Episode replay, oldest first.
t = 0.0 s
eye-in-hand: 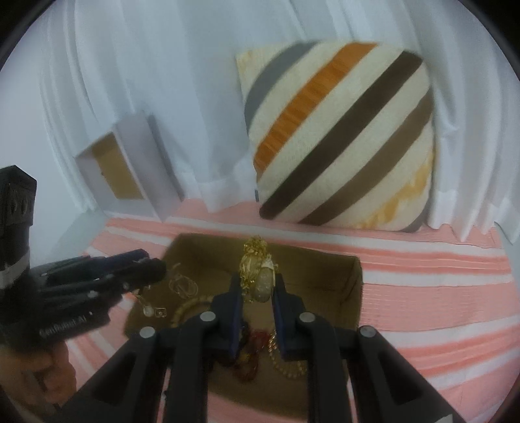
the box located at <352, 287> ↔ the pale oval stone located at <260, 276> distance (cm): 19
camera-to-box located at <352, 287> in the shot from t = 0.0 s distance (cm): 23
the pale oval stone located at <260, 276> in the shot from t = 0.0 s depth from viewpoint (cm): 10
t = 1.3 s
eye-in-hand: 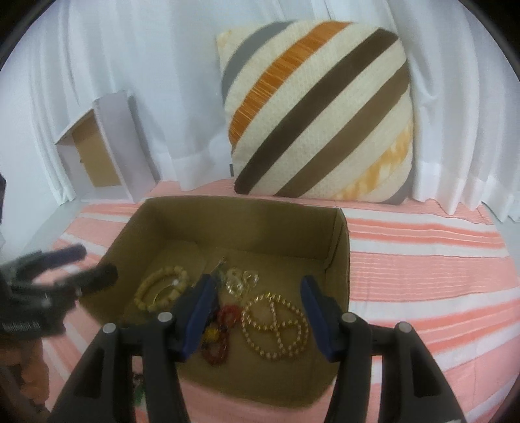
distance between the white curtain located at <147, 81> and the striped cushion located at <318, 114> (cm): 42
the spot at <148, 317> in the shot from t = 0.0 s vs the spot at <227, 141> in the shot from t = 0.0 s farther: spot at <227, 141> in the shot from t = 0.0 s
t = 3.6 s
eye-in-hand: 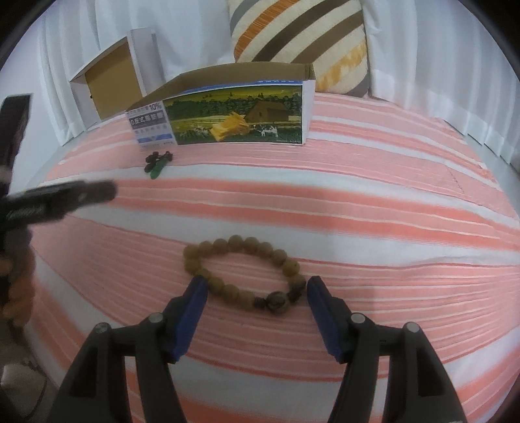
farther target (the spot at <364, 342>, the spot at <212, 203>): spot at <212, 203>
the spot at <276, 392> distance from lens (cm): 8
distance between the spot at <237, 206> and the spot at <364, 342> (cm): 15
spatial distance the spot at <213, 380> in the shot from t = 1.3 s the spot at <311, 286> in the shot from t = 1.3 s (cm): 17
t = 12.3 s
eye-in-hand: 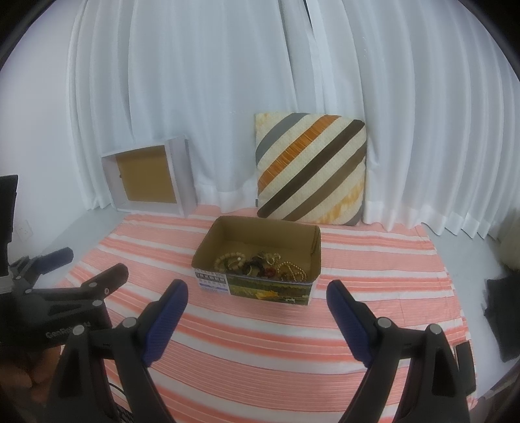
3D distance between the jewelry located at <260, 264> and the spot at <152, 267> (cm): 33
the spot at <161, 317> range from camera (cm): 8
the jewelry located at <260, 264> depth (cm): 54
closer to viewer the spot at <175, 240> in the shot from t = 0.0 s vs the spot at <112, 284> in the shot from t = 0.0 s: spot at <112, 284> in the shot from t = 0.0 s
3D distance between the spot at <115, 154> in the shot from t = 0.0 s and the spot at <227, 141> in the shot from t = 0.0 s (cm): 48
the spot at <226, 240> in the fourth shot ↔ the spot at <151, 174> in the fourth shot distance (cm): 51
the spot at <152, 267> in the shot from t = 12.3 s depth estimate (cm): 55
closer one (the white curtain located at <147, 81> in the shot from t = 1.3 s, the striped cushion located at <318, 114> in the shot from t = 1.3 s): striped cushion
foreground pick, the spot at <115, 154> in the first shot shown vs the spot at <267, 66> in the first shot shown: spot at <267, 66> in the first shot shown
